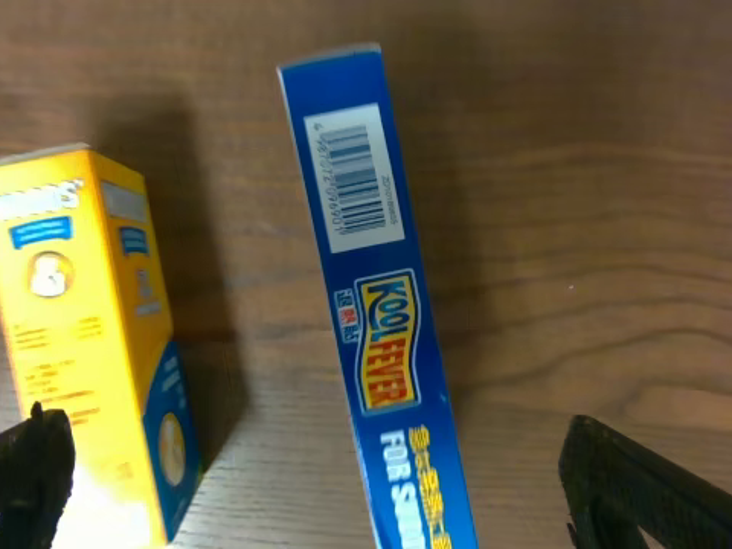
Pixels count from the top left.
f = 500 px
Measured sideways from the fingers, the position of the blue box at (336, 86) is 0.5 cm right.
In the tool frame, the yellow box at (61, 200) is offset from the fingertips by 8.6 cm left, 2.4 cm up and 8.9 cm forward.
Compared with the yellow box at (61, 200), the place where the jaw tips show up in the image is lower.
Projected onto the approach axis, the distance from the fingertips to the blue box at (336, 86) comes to 5.8 cm.
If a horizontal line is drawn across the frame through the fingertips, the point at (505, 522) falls below it.
